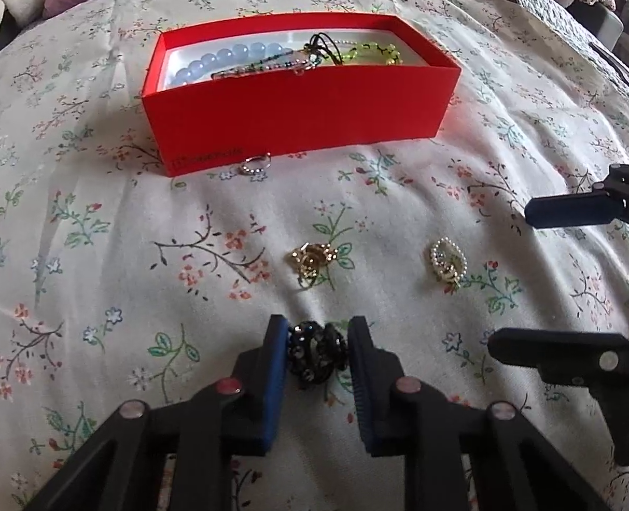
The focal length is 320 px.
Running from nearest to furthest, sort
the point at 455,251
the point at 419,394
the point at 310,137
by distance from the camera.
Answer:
the point at 419,394
the point at 455,251
the point at 310,137

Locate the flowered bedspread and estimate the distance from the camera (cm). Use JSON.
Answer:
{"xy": [70, 284], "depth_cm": 12.3}

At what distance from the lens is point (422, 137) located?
7.82 inches

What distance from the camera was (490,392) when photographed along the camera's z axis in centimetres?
11.5

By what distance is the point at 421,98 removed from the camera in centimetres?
16.8

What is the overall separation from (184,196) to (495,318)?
17.0 centimetres

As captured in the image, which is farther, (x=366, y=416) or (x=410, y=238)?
(x=410, y=238)

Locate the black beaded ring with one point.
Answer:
[318,352]

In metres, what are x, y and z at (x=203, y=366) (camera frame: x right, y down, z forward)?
(-0.045, 0.045, 0.118)

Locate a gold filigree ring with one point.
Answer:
(311,260)

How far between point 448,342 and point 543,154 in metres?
0.199

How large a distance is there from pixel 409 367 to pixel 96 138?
0.240 m

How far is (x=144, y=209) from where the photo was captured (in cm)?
15.1

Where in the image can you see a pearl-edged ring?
[446,258]

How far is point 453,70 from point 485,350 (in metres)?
0.155

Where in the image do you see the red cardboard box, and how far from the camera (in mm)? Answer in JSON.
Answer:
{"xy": [301, 126], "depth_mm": 166}

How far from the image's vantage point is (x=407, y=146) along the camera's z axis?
0.192 metres

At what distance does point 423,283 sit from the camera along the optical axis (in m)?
0.144

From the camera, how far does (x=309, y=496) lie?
91mm

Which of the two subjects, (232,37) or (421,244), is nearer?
(421,244)

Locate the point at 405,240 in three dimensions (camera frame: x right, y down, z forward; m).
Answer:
(0.045, -0.007, 0.154)

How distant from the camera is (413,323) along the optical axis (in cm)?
13.4
